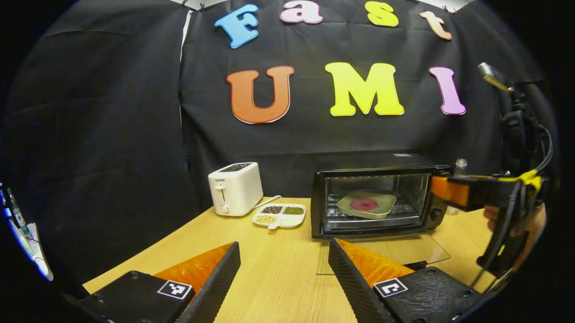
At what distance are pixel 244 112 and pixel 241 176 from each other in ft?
1.32

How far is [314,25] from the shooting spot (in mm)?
719

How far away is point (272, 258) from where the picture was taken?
375 millimetres

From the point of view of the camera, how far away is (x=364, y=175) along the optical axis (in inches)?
14.94

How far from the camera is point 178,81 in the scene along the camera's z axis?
0.76 m

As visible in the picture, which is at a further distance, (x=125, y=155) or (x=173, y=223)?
(x=173, y=223)

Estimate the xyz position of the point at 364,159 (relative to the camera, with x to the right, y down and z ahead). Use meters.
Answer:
(0.329, -0.012, 0.769)

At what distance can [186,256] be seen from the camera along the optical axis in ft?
1.19

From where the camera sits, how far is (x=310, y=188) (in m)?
0.83

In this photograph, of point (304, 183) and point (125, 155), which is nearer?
point (125, 155)

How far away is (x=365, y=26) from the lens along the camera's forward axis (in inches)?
26.86

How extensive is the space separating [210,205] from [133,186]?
0.43m

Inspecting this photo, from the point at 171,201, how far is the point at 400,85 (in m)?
1.23

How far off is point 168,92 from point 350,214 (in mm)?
932

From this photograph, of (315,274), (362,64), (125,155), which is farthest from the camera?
(362,64)

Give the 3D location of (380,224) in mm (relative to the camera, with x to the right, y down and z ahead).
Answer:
(229, 176, 406)

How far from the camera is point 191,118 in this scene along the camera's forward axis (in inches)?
32.59
